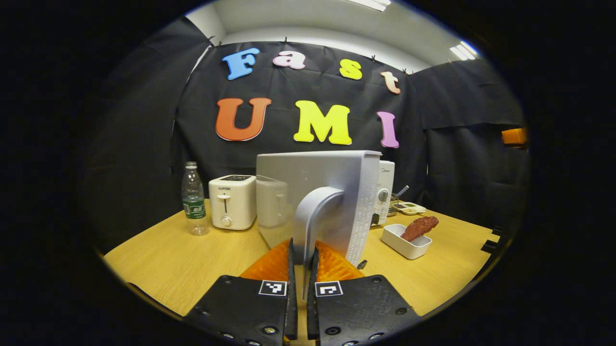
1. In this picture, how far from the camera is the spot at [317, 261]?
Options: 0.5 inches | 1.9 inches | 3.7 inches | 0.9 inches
3.7 inches
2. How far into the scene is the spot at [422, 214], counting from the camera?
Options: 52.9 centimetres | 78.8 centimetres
52.9 centimetres
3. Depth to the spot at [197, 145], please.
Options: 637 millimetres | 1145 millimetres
637 millimetres
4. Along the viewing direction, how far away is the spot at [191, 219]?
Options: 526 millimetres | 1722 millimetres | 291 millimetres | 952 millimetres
291 millimetres
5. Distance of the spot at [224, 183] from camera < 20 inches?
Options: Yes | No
Yes
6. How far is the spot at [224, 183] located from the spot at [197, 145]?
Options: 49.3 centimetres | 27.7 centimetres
49.3 centimetres
